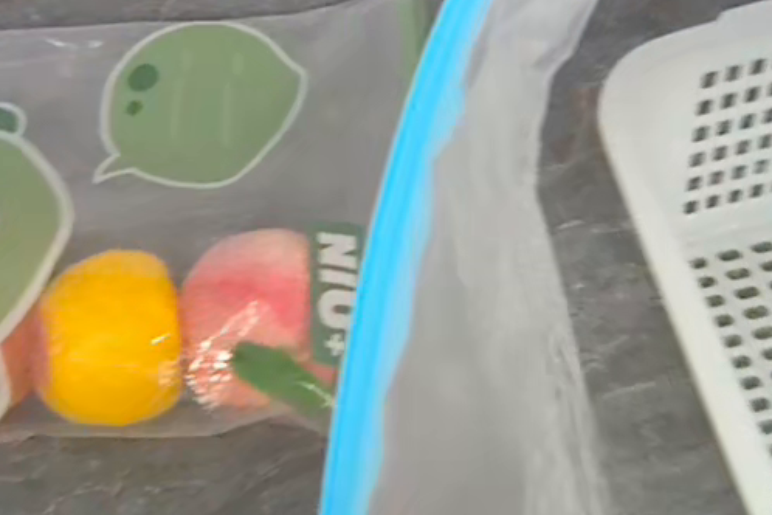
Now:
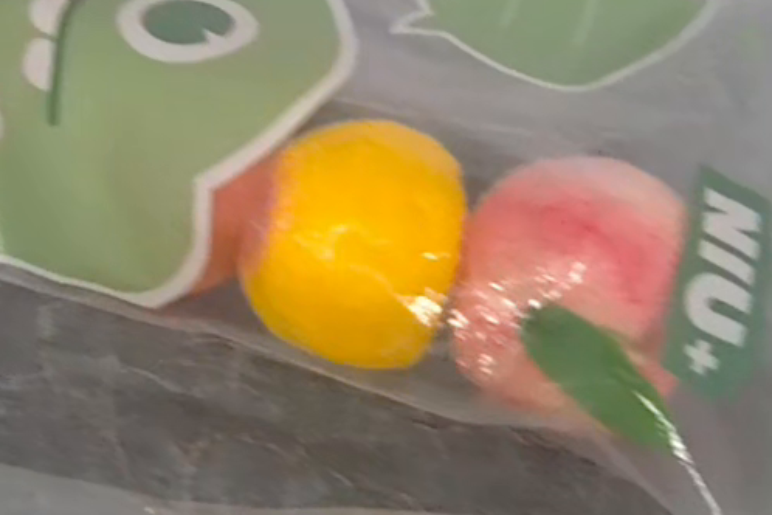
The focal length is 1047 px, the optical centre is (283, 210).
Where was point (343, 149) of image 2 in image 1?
[81, 286]
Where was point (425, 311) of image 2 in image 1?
[165, 375]
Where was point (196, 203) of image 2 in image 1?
out of view
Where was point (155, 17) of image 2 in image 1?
out of view
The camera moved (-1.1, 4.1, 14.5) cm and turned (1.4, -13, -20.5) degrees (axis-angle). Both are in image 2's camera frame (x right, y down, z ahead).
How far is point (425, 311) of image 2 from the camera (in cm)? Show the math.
Same point in image 1: (165, 375)
Lens distortion: small, but non-square pixels can throw off triangulation
Depth ~ 29.5 cm
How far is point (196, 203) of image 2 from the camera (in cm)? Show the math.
Same point in image 1: out of view, so can't triangulate
Depth ~ 31.2 cm
